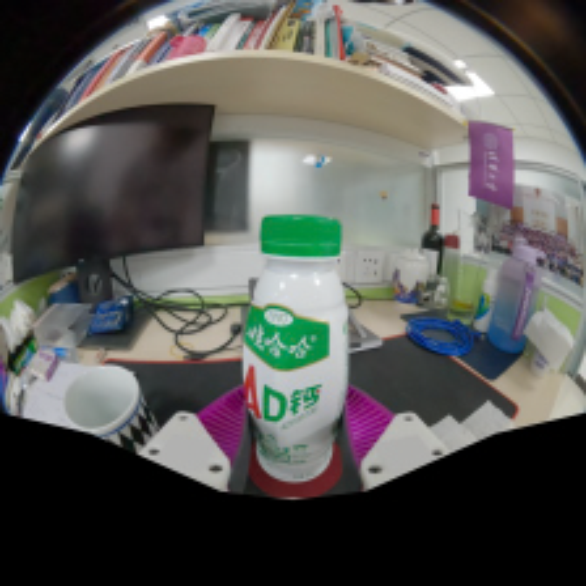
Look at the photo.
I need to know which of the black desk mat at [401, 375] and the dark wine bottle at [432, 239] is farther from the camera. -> the dark wine bottle
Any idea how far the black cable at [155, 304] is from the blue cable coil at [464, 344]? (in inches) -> 26.0 in
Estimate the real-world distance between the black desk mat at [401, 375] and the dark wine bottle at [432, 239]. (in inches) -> 17.4 in
